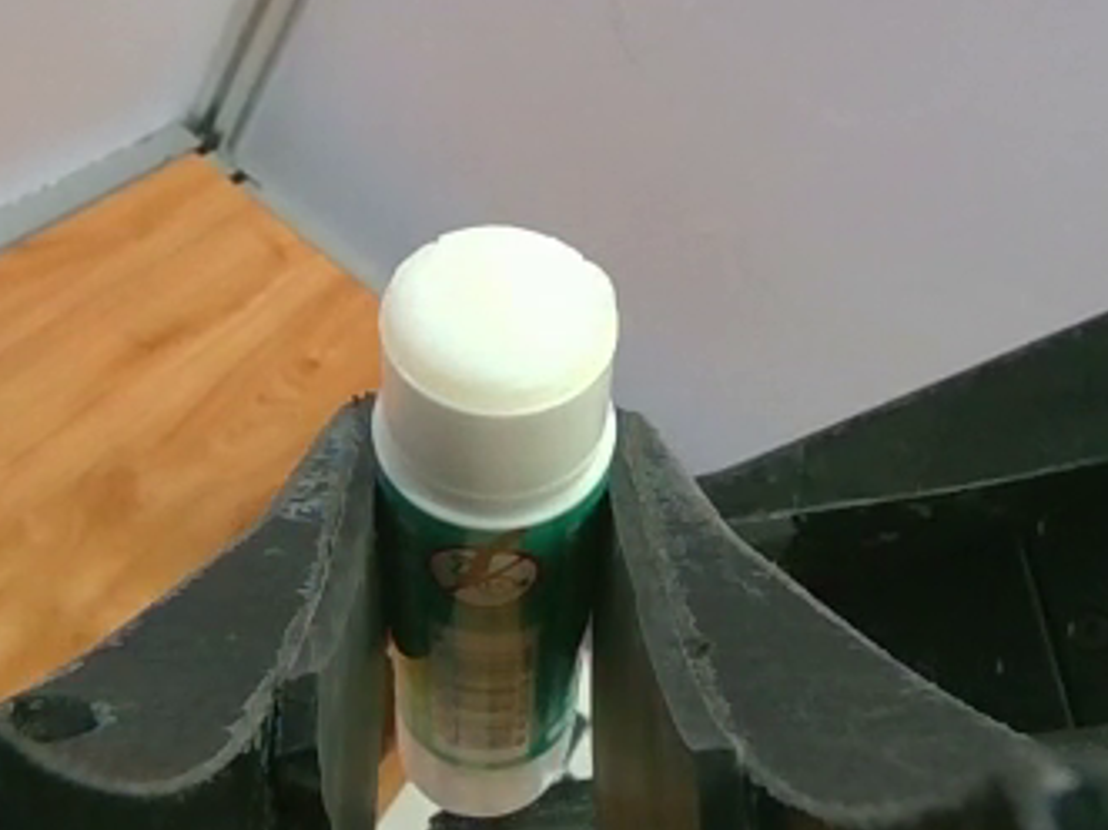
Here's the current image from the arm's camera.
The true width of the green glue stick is 1.6 cm.
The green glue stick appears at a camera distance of 10.3 cm.
